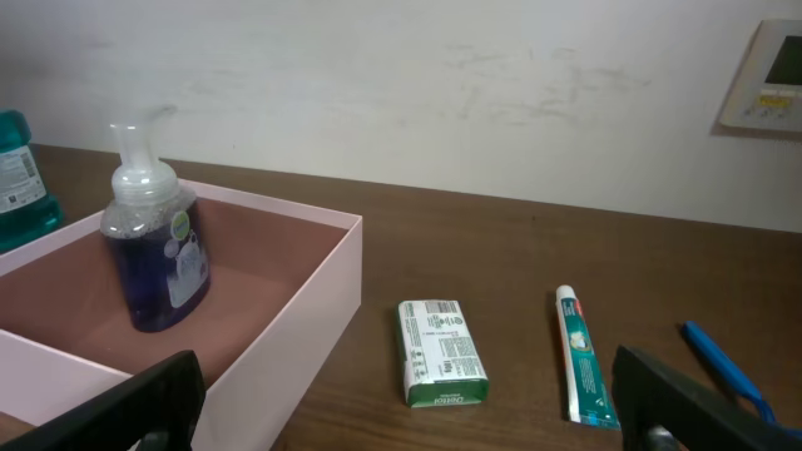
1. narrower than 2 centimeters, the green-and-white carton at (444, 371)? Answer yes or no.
No.
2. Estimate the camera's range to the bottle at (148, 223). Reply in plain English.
Around 29.4 centimeters.
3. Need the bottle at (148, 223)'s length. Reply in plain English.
around 16.2 centimeters
